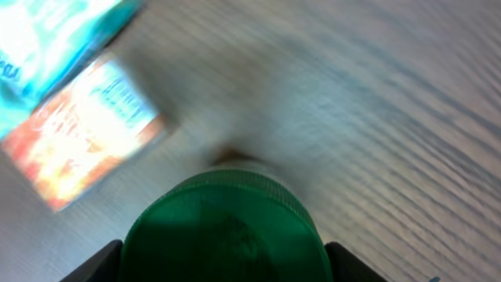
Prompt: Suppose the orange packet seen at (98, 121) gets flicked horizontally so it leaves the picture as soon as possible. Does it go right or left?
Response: Left.

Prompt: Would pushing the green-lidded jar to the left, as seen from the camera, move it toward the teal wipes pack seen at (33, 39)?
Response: Yes.

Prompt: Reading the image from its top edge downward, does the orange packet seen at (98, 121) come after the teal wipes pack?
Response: Yes.

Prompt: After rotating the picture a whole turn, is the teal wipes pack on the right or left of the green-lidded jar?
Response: Left.

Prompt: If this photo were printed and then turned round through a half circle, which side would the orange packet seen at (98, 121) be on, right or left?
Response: Right.

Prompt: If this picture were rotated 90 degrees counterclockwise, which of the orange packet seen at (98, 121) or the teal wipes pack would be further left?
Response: The teal wipes pack.

